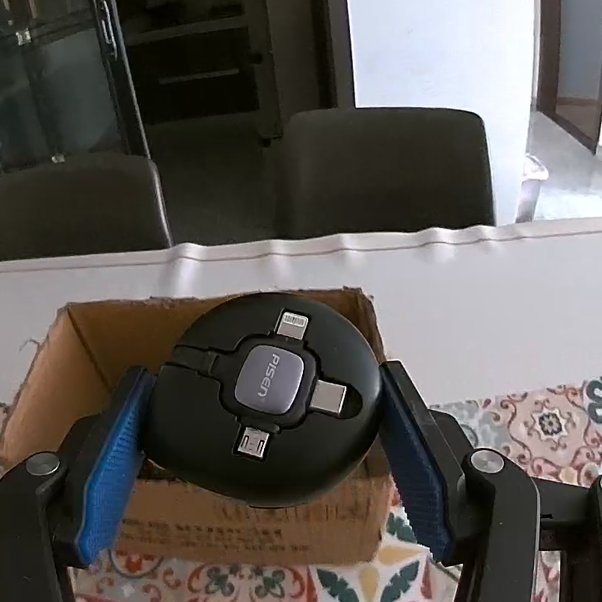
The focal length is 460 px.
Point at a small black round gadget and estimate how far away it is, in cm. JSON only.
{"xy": [265, 398], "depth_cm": 9.4}
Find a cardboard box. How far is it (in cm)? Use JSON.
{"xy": [95, 341], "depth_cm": 35.7}
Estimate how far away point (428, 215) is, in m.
0.76
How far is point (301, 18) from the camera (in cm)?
138.7
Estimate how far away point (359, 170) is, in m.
0.76
